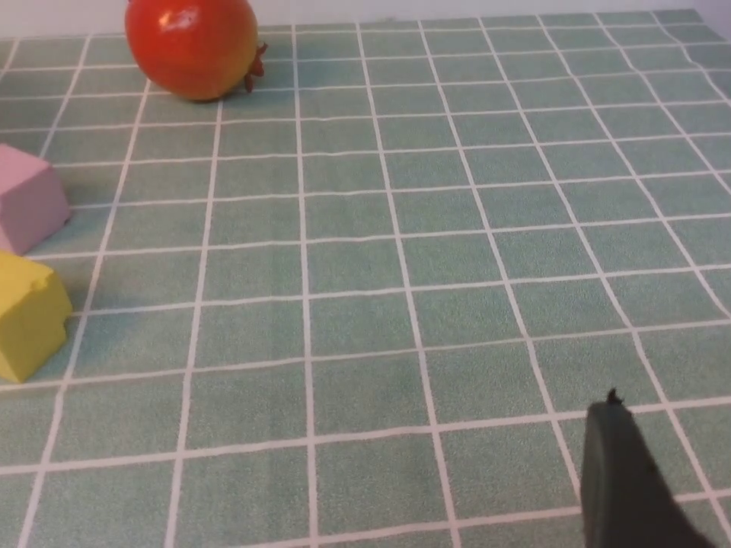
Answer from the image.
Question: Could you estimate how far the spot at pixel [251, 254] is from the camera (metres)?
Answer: about 0.346 m

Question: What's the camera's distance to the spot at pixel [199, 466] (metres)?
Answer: about 0.259 m

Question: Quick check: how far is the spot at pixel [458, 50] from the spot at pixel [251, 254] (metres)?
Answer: about 0.260 m

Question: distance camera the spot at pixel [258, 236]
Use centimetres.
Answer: about 35.6 cm

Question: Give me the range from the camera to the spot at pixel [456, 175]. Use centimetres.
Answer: about 39.8 cm

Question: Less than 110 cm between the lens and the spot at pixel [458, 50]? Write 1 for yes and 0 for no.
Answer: 1

